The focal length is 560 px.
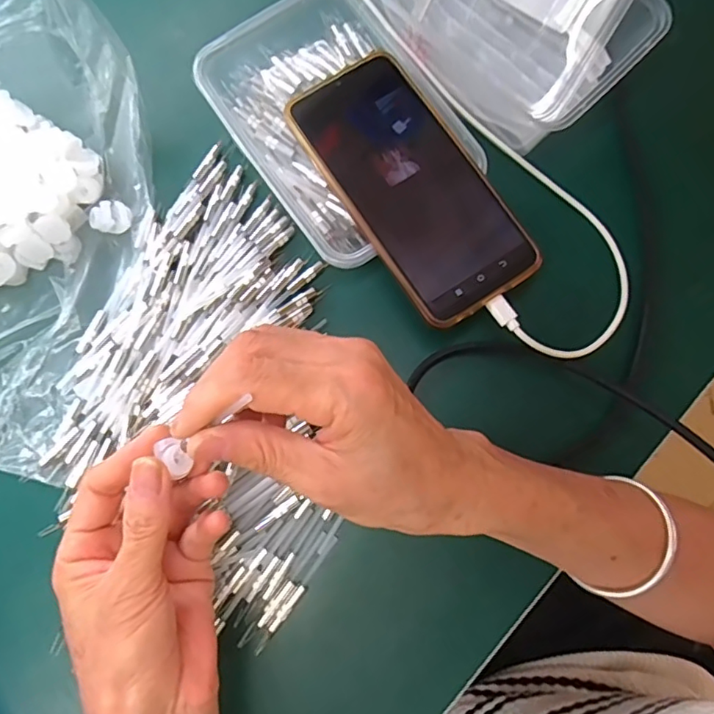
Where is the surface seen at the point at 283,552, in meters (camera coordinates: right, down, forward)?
(-0.042, 0.111, 0.314)

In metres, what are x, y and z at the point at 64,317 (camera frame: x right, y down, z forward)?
(-0.179, -0.024, 0.339)

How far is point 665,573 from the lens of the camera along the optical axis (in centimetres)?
27.7

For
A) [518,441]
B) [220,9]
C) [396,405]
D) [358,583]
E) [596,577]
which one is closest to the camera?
[396,405]

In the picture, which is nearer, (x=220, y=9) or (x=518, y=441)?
(x=518, y=441)

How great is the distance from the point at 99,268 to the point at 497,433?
27.6 cm

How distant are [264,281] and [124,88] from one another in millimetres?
150

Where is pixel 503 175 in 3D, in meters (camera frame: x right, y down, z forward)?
(0.096, -0.119, 0.364)

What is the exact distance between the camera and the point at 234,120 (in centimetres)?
34.5

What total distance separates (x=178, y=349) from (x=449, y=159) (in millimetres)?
195

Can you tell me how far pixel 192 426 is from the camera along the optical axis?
218 millimetres

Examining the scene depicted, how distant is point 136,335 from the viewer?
1.091 feet

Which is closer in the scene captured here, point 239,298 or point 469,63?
point 239,298

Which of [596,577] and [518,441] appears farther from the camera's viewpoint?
[518,441]

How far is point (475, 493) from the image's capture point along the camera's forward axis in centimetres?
23.8

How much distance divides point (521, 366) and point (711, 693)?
0.283 metres

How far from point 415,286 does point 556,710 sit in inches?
10.68

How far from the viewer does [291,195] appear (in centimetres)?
33.7

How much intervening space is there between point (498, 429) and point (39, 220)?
31.3cm

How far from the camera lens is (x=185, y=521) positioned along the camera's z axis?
0.922 ft

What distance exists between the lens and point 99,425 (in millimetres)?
321

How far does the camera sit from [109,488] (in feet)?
0.844

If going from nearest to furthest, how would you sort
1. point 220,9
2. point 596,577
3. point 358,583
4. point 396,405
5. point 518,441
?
point 396,405 → point 596,577 → point 358,583 → point 518,441 → point 220,9
